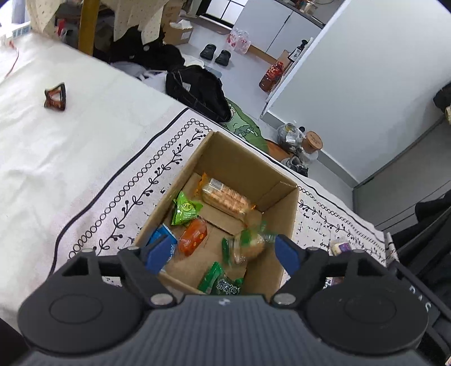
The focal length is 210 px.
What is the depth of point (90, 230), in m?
0.222
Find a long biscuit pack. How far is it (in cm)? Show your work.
Position in the image: (225, 198)
Edge pixels: (201, 186), (249, 211)
Apparent size = sqrt((249 - 201)^2 + (211 - 186)^2) = 54 px
Real size: about 7.9 cm
Distance from the camera = focal length * real size / apparent size = 210 * 7.9 / 54 = 30.7 cm
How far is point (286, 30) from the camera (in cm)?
163.0
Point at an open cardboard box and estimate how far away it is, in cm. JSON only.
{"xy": [282, 221], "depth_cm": 26.8}
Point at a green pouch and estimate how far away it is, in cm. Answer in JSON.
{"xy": [185, 209], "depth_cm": 25.7}
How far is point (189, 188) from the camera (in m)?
0.309
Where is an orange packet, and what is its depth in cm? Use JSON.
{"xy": [194, 236], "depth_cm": 25.1}
